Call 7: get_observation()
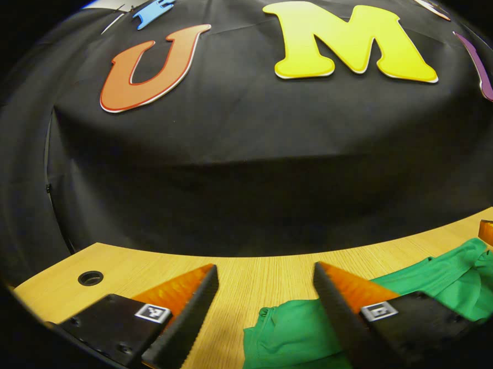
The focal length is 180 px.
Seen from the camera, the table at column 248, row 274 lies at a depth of 0.218 meters.
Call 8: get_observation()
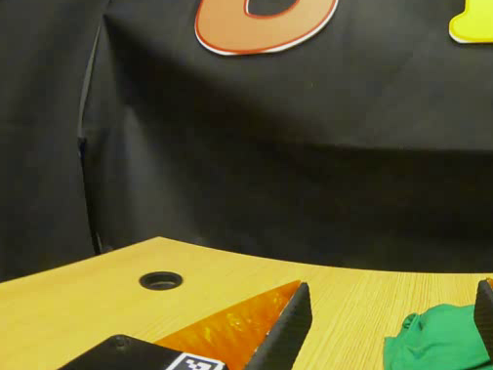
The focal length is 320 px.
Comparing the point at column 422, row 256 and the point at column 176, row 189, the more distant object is the point at column 176, row 189.
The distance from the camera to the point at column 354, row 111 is 0.376 meters.
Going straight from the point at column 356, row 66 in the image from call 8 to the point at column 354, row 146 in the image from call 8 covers 0.126 meters.
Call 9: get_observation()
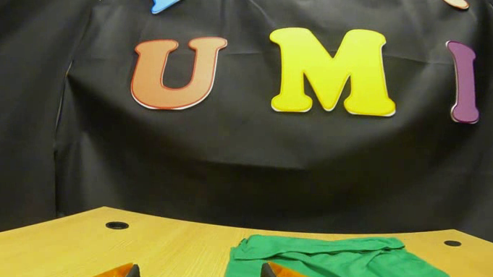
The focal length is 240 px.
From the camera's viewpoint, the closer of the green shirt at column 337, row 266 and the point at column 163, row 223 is the green shirt at column 337, row 266.
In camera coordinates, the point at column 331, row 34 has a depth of 0.601 meters.
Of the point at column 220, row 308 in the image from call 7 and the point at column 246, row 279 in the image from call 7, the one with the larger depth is the point at column 246, row 279 in the image from call 7.
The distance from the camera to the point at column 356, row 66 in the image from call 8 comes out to 0.370 meters.
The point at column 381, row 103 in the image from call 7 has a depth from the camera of 0.211 meters.
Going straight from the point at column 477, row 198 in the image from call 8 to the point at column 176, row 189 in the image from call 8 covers 0.501 meters.
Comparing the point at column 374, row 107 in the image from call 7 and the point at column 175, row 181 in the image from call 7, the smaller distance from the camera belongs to the point at column 374, row 107 in the image from call 7.
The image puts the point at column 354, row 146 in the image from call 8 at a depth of 0.385 meters.
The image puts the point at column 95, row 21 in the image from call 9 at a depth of 0.681 meters.
